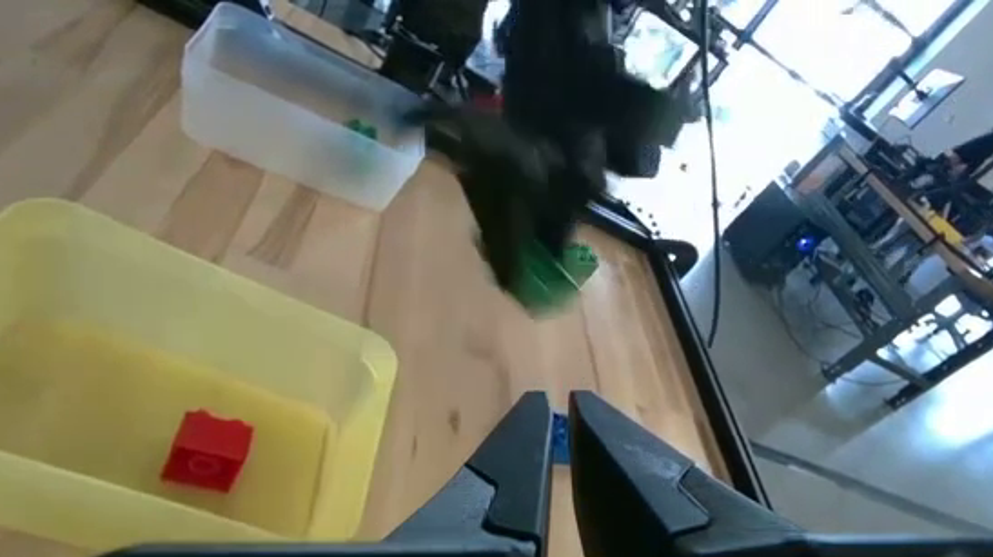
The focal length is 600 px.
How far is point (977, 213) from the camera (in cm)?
309.4
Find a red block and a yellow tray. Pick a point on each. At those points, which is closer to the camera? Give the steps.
Red block: at (211, 443), depth ≈ 27.0 cm
Yellow tray: at (106, 334), depth ≈ 30.8 cm
Compare the depths: 27.0 < 30.8
Closer: red block
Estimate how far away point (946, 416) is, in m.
3.67
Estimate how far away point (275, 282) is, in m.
0.40
